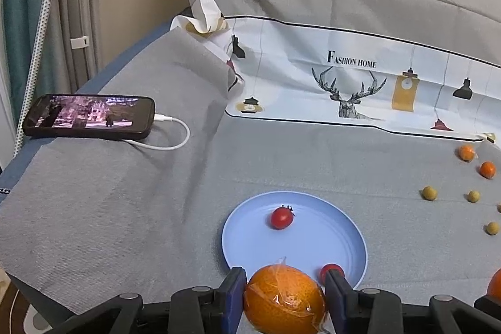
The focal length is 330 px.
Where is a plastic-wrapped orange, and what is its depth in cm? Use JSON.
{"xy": [283, 302], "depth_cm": 12.3}
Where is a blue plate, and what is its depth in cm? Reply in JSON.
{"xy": [323, 236], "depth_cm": 48.4}
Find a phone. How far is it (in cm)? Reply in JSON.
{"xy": [53, 115], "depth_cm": 31.2}
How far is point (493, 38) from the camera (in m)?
0.689
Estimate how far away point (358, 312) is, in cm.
9.9
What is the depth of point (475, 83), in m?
0.759
